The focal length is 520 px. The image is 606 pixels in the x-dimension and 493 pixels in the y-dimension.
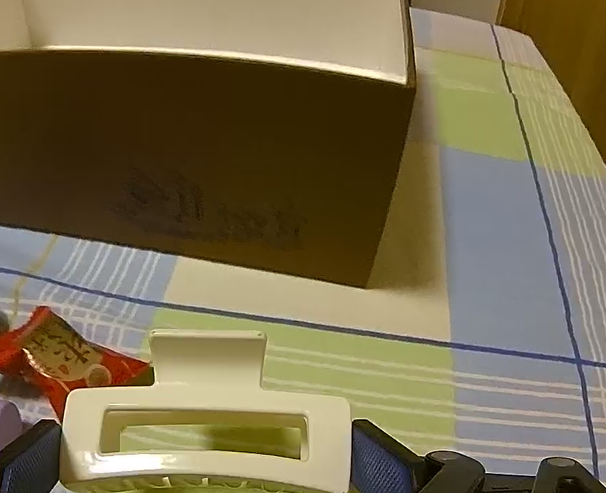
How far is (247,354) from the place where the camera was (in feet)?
0.442

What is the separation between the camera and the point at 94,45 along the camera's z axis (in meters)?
0.448

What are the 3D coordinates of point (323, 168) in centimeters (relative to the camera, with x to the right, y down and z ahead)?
(0.9, -3.3, 22.3)

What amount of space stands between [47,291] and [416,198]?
223mm

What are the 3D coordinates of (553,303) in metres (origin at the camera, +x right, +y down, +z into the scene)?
(0.145, 0.028, 0.278)

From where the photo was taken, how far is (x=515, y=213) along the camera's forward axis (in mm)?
328

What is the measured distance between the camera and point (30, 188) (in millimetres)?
256

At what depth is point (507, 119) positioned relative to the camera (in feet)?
1.347

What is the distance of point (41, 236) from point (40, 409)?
0.374 ft

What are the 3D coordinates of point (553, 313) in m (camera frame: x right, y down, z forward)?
(0.142, 0.034, 0.273)

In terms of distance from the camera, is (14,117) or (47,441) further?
(14,117)

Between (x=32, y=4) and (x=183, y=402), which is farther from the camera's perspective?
(x=32, y=4)

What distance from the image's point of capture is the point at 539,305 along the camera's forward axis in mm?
276

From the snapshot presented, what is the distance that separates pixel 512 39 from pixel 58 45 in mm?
486

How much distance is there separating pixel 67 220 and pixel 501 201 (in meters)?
0.269

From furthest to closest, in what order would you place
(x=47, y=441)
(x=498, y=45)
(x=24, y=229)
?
1. (x=498, y=45)
2. (x=24, y=229)
3. (x=47, y=441)

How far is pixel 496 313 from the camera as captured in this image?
269 mm

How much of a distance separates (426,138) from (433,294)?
14.7 cm

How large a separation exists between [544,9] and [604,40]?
0.095 meters

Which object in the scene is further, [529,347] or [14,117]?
[529,347]

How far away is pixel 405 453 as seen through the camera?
0.343ft

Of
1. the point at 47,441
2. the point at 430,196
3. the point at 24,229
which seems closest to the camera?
the point at 47,441

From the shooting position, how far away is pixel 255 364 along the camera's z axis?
0.136 m
